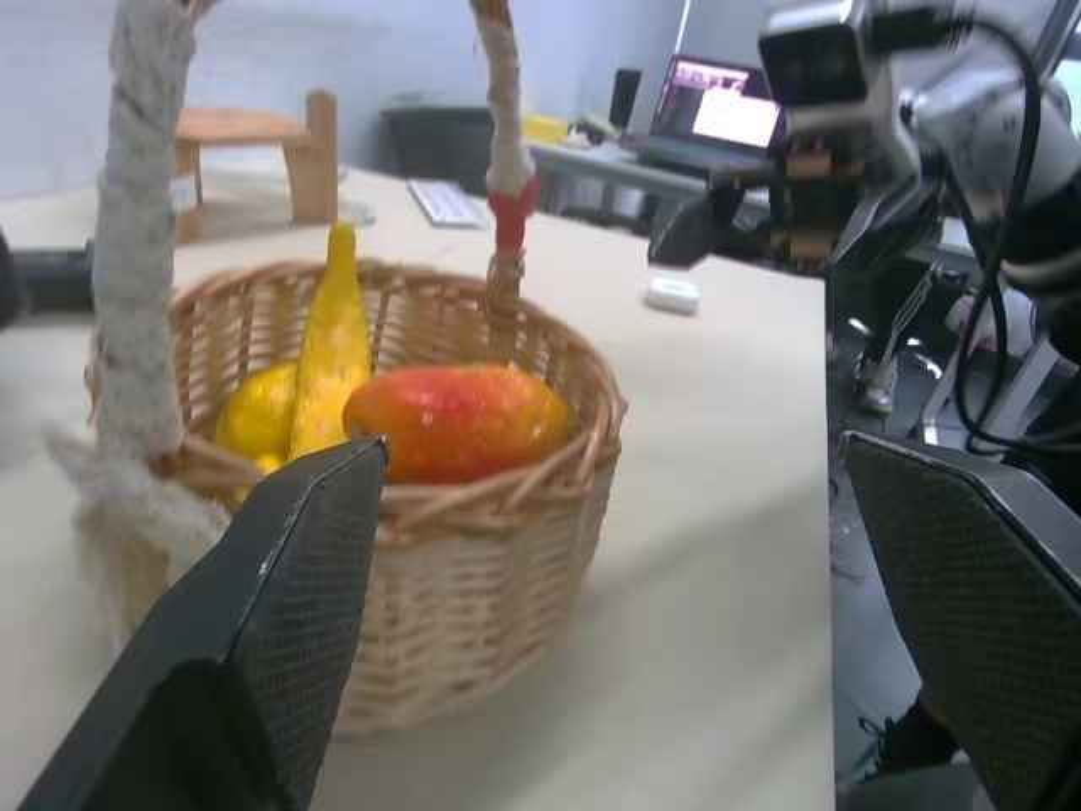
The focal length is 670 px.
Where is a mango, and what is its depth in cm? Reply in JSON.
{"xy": [460, 423], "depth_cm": 22.3}
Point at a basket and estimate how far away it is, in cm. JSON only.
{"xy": [482, 561], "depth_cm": 19.9}
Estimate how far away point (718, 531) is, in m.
0.360
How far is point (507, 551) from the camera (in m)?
0.201
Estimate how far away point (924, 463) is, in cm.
8.2
